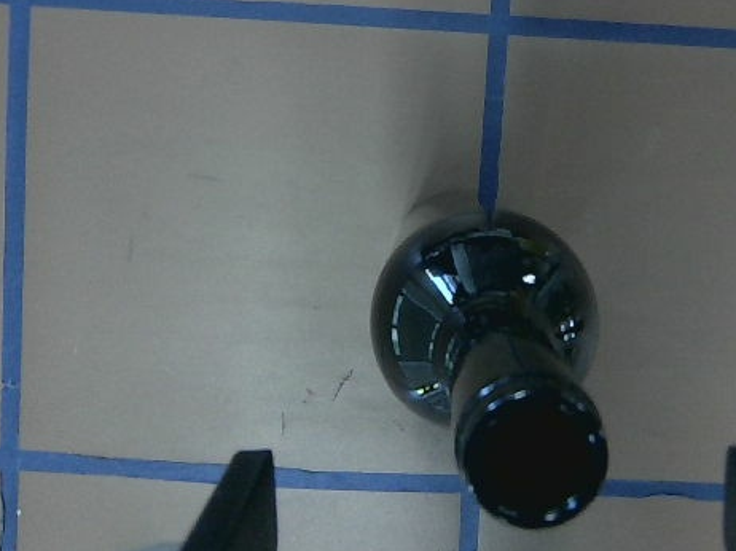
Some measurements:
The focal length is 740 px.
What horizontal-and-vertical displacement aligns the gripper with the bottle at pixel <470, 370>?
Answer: In the plane at right angles to the fingers, the tool must move to align with the bottle at pixel <470, 370> by 5 millimetres to the left and 23 millimetres up.
